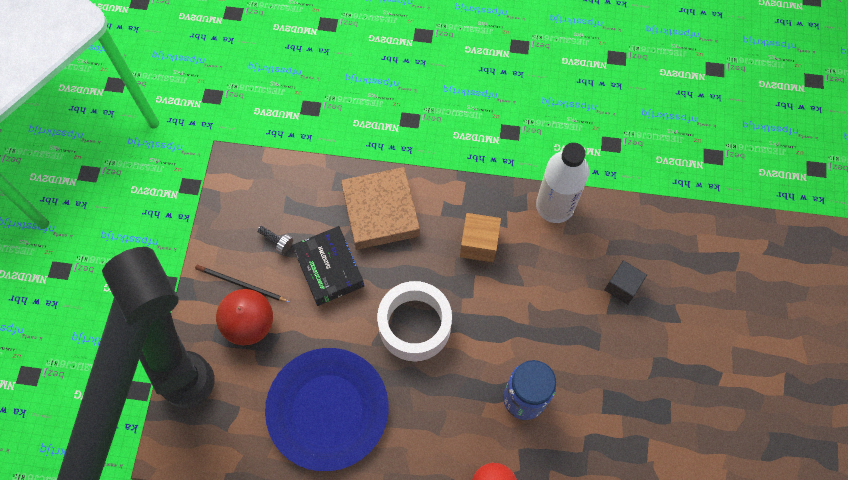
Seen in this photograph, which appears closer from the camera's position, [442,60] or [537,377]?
[537,377]

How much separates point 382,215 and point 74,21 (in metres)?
1.047

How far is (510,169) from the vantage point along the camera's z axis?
2.327 meters

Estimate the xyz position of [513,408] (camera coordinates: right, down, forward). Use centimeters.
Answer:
(11.8, 22.3, 118.1)

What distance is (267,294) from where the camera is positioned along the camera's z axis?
127.8 cm

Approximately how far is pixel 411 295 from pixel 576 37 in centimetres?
144.2

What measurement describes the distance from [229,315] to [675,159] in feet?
4.912

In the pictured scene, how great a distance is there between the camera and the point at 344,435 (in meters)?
1.209

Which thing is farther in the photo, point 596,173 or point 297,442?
point 596,173

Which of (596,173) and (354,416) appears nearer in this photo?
(354,416)

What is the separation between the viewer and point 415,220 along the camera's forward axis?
1295 mm

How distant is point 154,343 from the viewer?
1.004m

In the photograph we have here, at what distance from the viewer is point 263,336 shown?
4.027 ft

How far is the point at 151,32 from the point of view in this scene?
2.473 meters

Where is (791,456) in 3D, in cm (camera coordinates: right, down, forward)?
(49.6, 29.2, 120.6)

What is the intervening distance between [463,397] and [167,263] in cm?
122.5

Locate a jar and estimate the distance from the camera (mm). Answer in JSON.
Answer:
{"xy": [529, 390], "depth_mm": 1121}

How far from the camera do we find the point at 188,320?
127.1 centimetres
